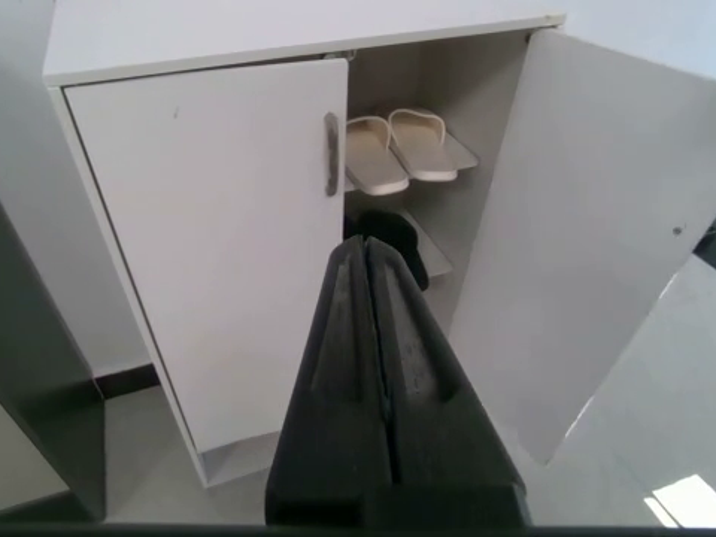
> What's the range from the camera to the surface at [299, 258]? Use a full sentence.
In camera coordinates, the surface at [299, 258] has a depth of 65.2 centimeters.
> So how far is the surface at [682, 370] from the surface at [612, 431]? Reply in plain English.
Straight-line distance, the surface at [682, 370] to the surface at [612, 431]: 26.7 centimeters.
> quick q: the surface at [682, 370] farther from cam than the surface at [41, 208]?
Yep
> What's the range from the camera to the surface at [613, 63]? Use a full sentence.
The z-distance from the camera to the surface at [613, 63] is 59.3 centimeters.
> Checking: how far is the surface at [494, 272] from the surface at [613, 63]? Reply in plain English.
Straight-line distance, the surface at [494, 272] to the surface at [613, 63]: 38.3 centimeters.
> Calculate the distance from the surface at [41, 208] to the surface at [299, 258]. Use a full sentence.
In the real scene, the surface at [41, 208] and the surface at [299, 258] are separated by 45.9 centimeters, point to point.
